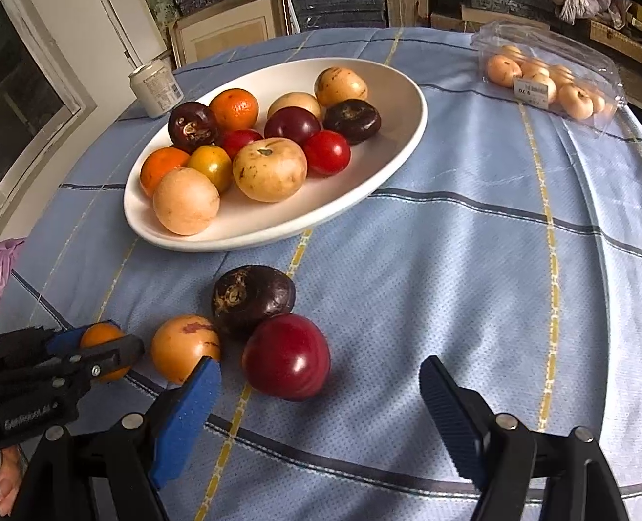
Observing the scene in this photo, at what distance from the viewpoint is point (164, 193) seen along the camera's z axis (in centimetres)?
16.8

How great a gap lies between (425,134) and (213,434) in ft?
0.841

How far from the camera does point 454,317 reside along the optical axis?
0.467 feet

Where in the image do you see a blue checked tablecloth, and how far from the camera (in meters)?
(470, 264), 0.155 meters

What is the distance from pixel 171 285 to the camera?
0.192 m

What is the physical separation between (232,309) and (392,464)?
0.110 metres

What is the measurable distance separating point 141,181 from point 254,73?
0.602 ft

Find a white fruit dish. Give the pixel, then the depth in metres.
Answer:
[402,122], 0.196 metres

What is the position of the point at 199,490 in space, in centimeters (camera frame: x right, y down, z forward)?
(-6.6, 12.3, 11.7)

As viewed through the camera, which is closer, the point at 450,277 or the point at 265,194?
the point at 450,277

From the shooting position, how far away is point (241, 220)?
197 mm

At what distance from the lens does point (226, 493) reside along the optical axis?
11.5cm

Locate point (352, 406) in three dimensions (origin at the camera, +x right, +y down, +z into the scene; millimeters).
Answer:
(15, 69, 130)

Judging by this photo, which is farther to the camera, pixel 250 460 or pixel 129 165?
pixel 129 165

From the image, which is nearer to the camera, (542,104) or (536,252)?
(536,252)

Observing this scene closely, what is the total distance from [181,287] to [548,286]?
231 mm

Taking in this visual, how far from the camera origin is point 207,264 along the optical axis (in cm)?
19.4

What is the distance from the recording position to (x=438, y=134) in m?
0.215

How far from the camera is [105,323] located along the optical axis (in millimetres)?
159
